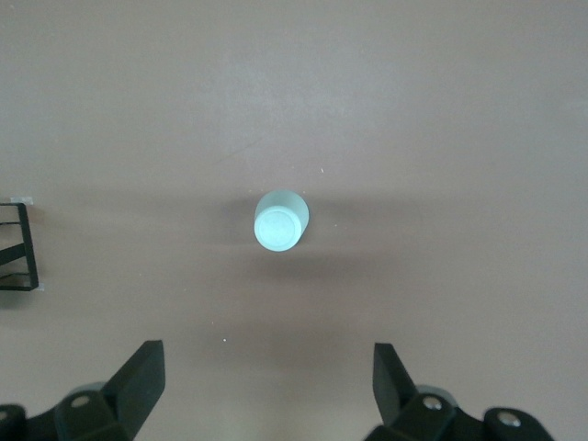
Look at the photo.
(1) How far back from the lens is pixel x=80, y=351, in metres?
Solution: That's 0.560 m.
(2) How far into the scene is pixel x=322, y=14, counting from the camera, in metres?
Solution: It's 0.448 m away.
(3) How far is it from pixel x=80, y=351 over to pixel x=425, y=68, in metres?
Solution: 0.661 m
(4) In this picture, how far from the camera is pixel x=25, y=201, in metres?
Solution: I'd say 0.509 m.
(5) What's the z-distance of pixel x=425, y=68 from the camera, in metres?
Solution: Maybe 0.460 m.
(6) How far away from the viewer does pixel x=133, y=219 sit, in metres?
Solution: I'd say 0.512 m.
(7) Distance of pixel x=371, y=165 from the lens, in metres?
Solution: Maybe 0.489 m.
